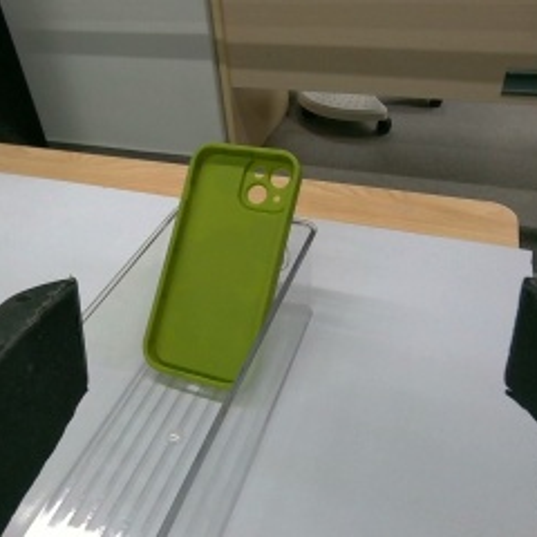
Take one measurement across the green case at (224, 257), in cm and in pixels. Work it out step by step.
Real size ≈ 15.3 cm
Edge pixels: (192, 379), (253, 149)
Size in pixels = sqrt((253 - 192)^2 + (379 - 149)^2) = 238 px
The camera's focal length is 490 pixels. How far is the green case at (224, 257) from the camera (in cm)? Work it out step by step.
Depth = focal length * real size / size in pixels = 490 * 15.3 / 238 = 31.5 cm
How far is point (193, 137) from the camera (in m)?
1.683
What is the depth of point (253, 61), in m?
1.449
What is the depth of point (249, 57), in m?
1.442
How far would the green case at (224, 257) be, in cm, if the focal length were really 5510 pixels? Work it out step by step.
Depth = focal length * real size / size in pixels = 5510 * 15.3 / 238 = 354.2 cm
